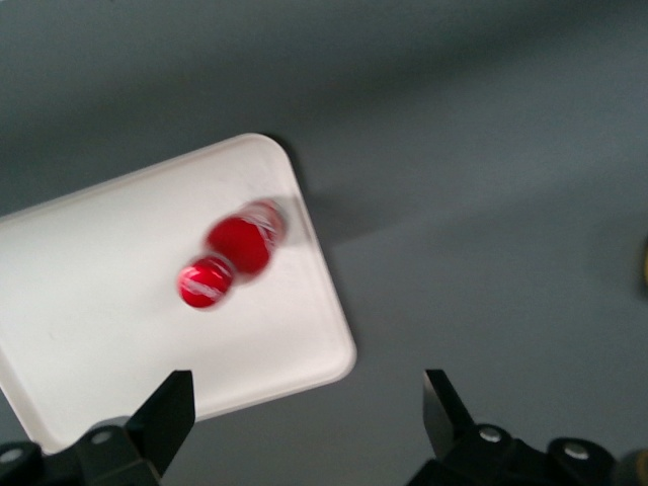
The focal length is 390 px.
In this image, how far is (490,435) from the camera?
92mm

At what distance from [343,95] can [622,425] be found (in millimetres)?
474

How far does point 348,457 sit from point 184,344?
0.225 meters

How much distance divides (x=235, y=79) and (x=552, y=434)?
50.7 cm

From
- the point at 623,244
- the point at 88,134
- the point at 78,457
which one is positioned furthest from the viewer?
the point at 623,244

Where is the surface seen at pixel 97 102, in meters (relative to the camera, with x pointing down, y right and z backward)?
(-0.130, -0.213, -0.357)

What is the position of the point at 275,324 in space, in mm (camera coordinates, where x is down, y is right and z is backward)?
(84, -55, -405)

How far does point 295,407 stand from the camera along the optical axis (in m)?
0.429

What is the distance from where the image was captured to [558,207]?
381 mm

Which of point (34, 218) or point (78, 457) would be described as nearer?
point (78, 457)

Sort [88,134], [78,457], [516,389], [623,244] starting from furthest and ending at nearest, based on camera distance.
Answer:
[516,389] > [623,244] > [88,134] > [78,457]

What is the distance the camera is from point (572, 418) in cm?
43.5

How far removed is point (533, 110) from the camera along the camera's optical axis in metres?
0.361

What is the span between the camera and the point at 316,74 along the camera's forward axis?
0.354 m

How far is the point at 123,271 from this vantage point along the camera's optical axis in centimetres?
39.2

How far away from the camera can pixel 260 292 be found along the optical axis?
39.7cm

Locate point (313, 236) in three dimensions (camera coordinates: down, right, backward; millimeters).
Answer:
(-7, -15, -383)

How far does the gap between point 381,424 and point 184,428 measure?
35.3 centimetres

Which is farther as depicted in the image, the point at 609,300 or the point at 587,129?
the point at 609,300

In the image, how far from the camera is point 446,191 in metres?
0.378

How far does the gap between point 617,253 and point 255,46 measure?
0.407 metres

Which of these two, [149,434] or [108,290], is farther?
[108,290]

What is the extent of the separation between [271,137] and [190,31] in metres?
0.115
